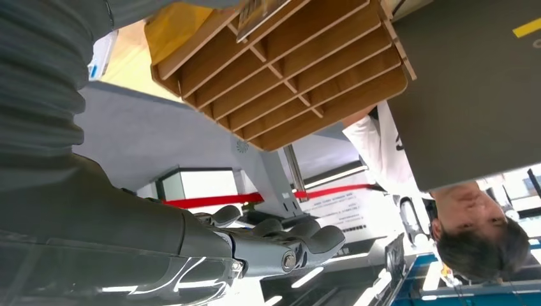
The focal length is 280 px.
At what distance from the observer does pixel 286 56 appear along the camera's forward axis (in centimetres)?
26.8

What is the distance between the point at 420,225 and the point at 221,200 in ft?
4.491

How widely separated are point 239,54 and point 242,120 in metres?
0.093

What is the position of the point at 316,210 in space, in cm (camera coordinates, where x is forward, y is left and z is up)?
(796.2, -136.5, -156.6)

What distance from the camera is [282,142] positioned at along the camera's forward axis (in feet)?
1.174

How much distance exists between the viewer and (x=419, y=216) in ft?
6.038

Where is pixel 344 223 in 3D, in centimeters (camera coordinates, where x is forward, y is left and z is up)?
(753.8, -204.8, -183.6)

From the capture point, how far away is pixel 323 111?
0.323 m

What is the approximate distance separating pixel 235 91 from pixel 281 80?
0.192 feet

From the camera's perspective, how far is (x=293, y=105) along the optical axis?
1.033 feet

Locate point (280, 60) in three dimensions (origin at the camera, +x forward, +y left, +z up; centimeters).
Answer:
(26.9, -1.1, 9.4)

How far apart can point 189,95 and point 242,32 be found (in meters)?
0.127

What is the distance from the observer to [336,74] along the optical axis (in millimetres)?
265

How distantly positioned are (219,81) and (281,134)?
109 mm

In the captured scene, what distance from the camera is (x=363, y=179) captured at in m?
7.088

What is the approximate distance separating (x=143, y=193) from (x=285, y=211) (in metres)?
3.063

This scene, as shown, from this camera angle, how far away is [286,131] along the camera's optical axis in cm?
35.2

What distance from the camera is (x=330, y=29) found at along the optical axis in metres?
0.245
